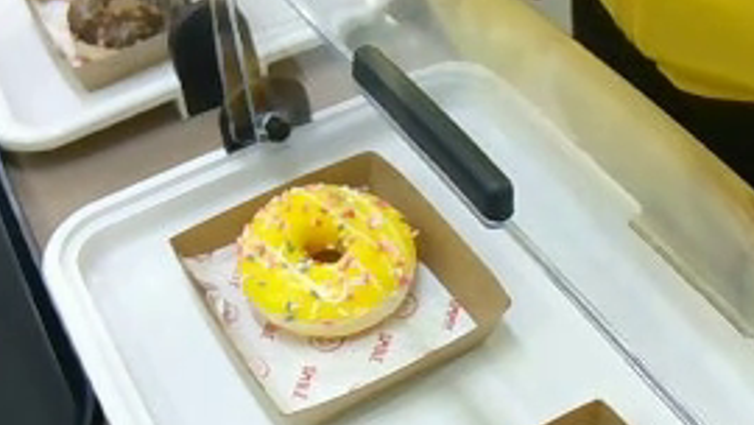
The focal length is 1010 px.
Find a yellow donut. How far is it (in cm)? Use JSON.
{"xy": [328, 253], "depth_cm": 53.1}
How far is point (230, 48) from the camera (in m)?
0.566
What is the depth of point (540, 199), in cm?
36.7
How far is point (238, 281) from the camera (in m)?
0.546
